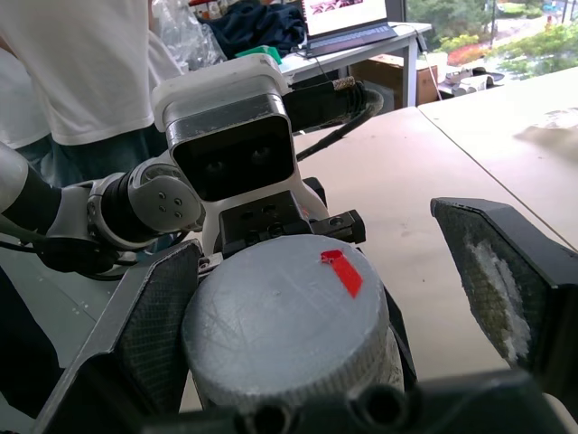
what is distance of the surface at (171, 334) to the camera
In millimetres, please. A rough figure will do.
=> approx. 76 millimetres
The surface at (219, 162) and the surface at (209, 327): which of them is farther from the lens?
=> the surface at (219, 162)
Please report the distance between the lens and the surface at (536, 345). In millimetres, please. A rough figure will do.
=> approx. 62 millimetres
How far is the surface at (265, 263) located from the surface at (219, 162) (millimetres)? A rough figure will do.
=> approx. 50 millimetres
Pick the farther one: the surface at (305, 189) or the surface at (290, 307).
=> the surface at (305, 189)
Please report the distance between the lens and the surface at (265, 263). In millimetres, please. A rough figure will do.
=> approx. 96 millimetres
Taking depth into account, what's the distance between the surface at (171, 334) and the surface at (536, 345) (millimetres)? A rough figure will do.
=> approx. 70 millimetres
